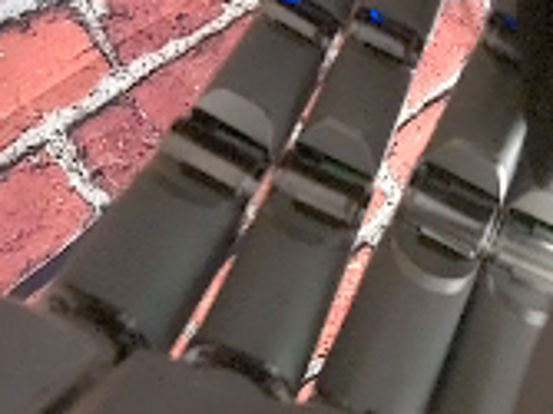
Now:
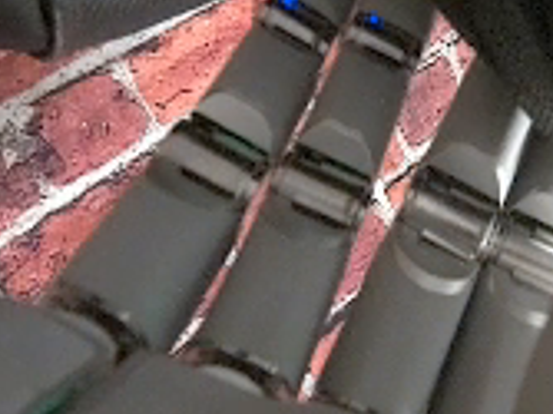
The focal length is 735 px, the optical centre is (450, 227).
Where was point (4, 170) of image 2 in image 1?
out of view
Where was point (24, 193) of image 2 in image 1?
out of view
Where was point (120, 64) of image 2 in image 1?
out of view
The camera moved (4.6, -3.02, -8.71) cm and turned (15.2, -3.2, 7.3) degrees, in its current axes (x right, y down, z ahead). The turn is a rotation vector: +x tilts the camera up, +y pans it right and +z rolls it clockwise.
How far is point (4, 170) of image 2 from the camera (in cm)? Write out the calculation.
In image 1: out of view, so can't triangulate
Depth ≈ 53.7 cm
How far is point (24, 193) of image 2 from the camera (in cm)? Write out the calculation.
In image 1: out of view, so can't triangulate
Depth ≈ 54.4 cm
